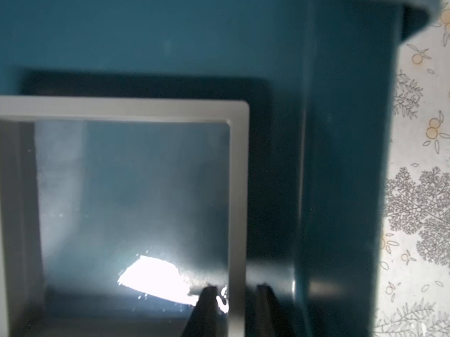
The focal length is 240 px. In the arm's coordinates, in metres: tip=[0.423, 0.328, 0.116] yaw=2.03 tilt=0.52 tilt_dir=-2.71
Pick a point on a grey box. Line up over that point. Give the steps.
Grey box: at (111, 109)
Where the gripper would land: (237, 297)
Gap right in the image ~ -0.045 m
Gap up in the image ~ 0.067 m
Image right, in the arm's axes = (cos(yaw), sin(yaw)) = (cos(2.03), sin(2.03)) = (-0.443, 0.896)
Image up, in the arm's axes = (-sin(yaw), cos(yaw)) = (-0.896, -0.443)
Move = gap right * image right + gap up * image up = -0.045 * (-0.443, 0.896) + 0.067 * (-0.896, -0.443) = (-0.040, -0.070) m
Target = tip + move = (0.423, 0.328) + (-0.040, -0.070) = (0.383, 0.258) m
Length of the move = sqrt((-0.040)**2 + (-0.070)**2) = 0.081 m
Lined up before moving (within 0.02 m)? 0.081 >= 0.02, so no
